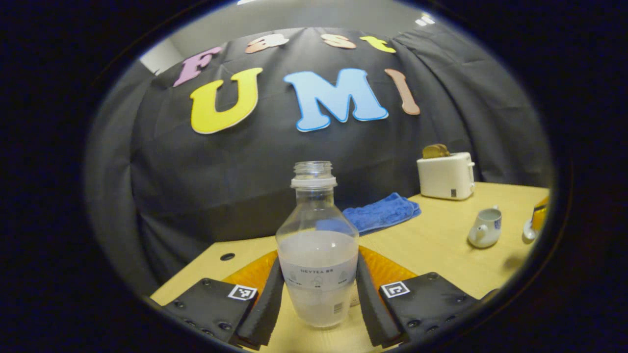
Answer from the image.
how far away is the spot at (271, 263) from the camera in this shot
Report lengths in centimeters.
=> 10.5 centimeters
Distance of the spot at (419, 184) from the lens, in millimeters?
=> 586 millimeters
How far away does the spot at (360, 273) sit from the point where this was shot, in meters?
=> 0.088 meters
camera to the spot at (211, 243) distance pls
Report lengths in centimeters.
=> 52.4 centimeters
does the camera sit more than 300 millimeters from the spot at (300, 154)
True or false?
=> true
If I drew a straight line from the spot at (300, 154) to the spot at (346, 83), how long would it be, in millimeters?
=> 400 millimeters
